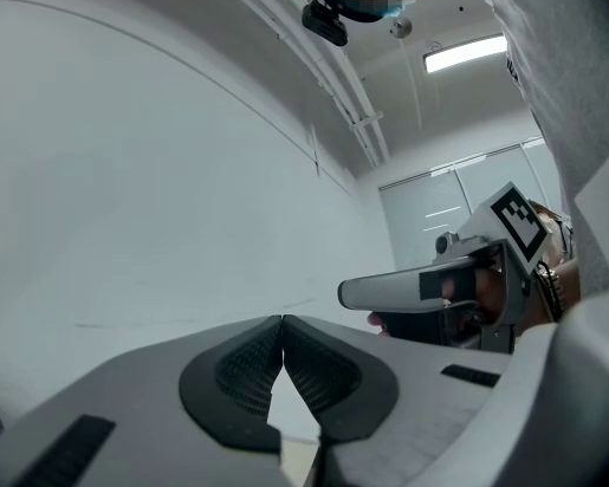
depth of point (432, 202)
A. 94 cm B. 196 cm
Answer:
B
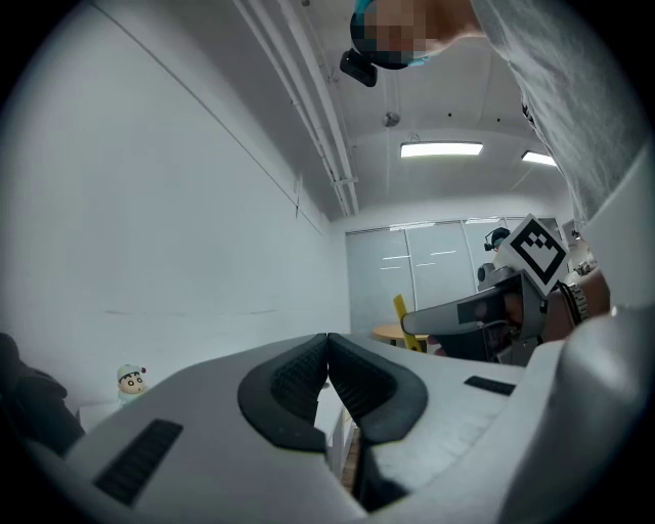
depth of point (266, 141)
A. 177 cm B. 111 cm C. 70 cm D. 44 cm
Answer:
B
